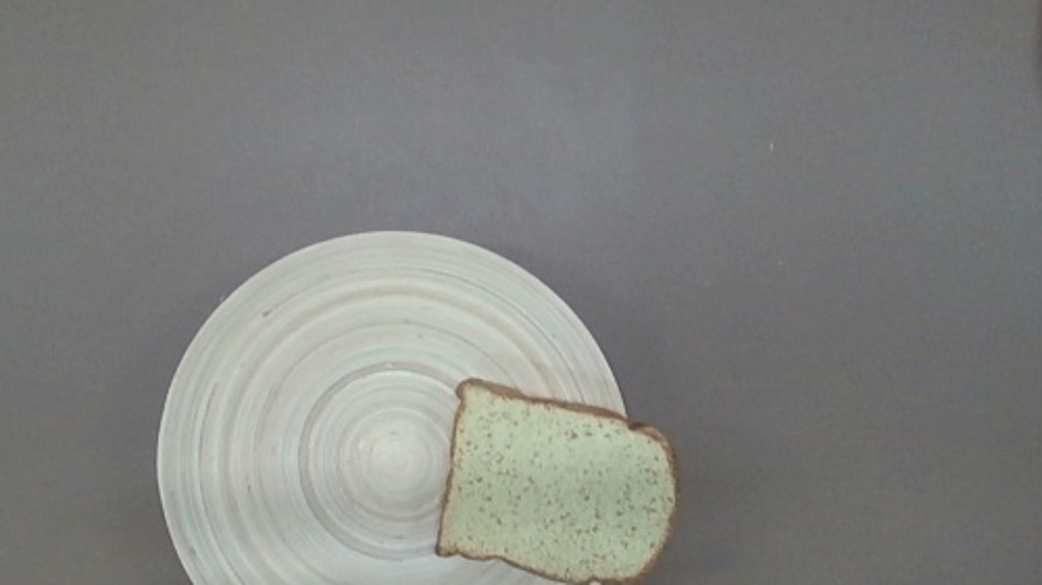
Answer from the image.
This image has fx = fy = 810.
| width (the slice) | 13.9 cm |
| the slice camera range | 49.6 cm |
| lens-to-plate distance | 54.0 cm |
